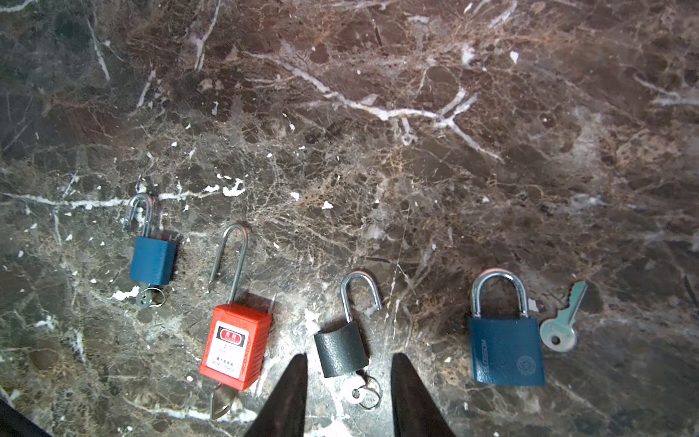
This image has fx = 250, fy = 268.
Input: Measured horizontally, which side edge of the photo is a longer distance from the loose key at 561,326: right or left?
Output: Left.
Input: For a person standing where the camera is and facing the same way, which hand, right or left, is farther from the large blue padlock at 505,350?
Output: Left.
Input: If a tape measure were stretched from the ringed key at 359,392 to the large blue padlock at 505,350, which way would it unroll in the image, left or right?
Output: Right.
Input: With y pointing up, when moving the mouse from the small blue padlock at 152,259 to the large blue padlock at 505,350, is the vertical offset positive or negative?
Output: Negative.
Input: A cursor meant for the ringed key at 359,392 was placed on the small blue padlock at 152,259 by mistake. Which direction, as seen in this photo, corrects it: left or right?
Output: Right.
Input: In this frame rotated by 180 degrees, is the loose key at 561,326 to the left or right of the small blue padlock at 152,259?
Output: Left.
